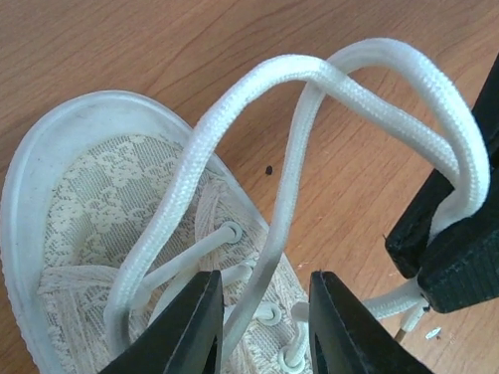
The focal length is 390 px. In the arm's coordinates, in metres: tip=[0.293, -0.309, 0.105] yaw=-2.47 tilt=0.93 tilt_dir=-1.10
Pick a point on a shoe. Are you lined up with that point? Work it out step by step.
Shoe: at (110, 154)
Where the gripper would land, going straight down: (249, 304)
Error right in the picture ≈ -0.050 m
Error up in the picture ≈ 0.055 m
Picture right, in the arm's axes = (cos(yaw), sin(yaw)) = (cos(-2.47), sin(-2.47)) = (-0.783, -0.622)
Picture up, in the arm's axes = (-sin(yaw), cos(yaw)) = (0.622, -0.783)
Move = error right × picture right + error up × picture up = -0.050 × (-0.783, -0.622) + 0.055 × (0.622, -0.783) = (0.073, -0.012) m
Goal = tip + move = (0.293, -0.309) + (0.073, -0.012) = (0.366, -0.321) m
Distance to move = √(0.073² + (-0.012)²) = 0.074 m
Lined up (within 0.02 m)? 0.074 ≥ 0.02, so no
